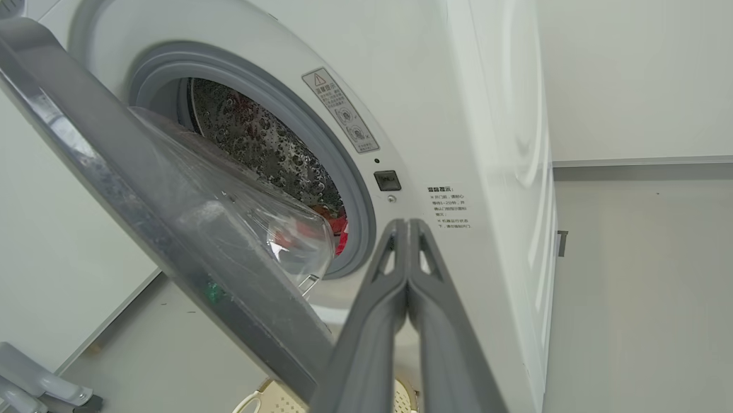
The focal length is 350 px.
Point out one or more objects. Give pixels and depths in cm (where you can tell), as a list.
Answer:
- grey gasket (359, 205): 34.0 cm
- washing machine door (155, 208)
- perforated steel drum (245, 127)

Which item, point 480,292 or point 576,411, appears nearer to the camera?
point 480,292

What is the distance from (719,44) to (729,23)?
37 millimetres

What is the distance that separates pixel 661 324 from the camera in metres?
0.525

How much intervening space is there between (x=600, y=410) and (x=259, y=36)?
0.633 meters

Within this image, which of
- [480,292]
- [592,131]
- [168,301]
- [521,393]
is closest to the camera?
[480,292]

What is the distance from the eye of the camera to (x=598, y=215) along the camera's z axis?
770 millimetres

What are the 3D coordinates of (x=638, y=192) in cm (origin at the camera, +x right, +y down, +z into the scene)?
(65.7, -3.6, 77.7)

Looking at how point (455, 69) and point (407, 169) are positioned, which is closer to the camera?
point (455, 69)

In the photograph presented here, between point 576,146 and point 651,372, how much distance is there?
1.646 feet

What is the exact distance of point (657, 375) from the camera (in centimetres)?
46.8

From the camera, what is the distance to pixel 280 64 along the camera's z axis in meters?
0.267

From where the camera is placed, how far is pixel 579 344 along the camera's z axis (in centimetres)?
55.1

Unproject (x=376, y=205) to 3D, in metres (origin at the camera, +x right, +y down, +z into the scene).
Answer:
(0.010, -0.002, 0.330)

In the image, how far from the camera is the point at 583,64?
2.182ft

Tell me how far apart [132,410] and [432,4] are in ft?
3.387

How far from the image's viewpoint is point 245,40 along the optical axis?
0.264 metres

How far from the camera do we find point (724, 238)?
1.961ft
